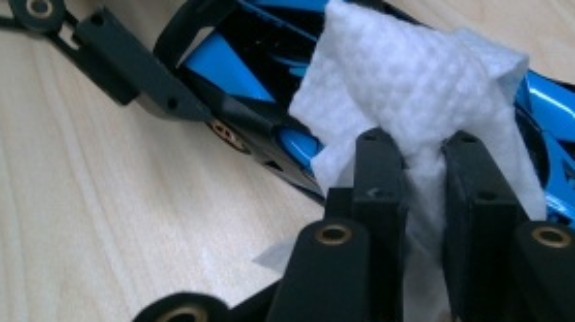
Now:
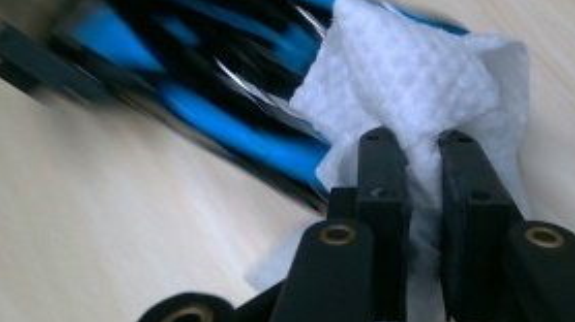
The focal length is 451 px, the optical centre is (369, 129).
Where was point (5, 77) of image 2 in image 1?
moved
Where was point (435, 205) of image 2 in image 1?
moved
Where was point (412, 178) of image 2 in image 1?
moved
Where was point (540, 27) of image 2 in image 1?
out of view
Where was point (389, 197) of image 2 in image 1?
on the gripper
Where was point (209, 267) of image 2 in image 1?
out of view
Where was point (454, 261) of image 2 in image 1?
on the gripper
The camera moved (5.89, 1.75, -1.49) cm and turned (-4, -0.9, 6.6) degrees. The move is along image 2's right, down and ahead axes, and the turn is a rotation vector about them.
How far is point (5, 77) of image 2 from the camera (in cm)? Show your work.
Match in image 1: it moved, so can't triangulate
Depth ≈ 14.2 cm
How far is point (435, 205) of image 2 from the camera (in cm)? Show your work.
Match in image 1: it moved, so can't triangulate
Depth ≈ 8.7 cm
